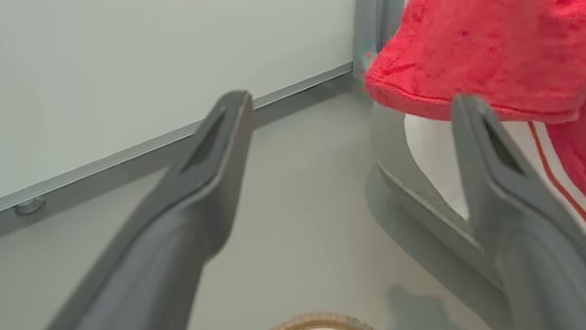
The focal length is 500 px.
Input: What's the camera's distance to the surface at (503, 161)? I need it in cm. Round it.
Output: About 9cm.
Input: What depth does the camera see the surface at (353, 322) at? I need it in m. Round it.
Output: About 0.44m.
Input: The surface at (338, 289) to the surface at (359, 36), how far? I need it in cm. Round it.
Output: About 43cm.
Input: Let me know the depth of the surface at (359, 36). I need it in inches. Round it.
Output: About 33in.
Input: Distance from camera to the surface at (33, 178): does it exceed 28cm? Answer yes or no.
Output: Yes.
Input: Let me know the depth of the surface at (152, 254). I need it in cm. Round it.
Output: About 7cm.
